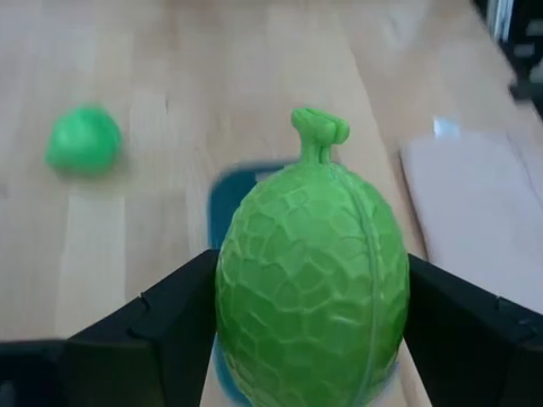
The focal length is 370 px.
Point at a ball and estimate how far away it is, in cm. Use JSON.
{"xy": [313, 263], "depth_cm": 7.4}
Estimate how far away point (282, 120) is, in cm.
34.4
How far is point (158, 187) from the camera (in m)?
0.301
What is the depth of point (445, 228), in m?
0.296
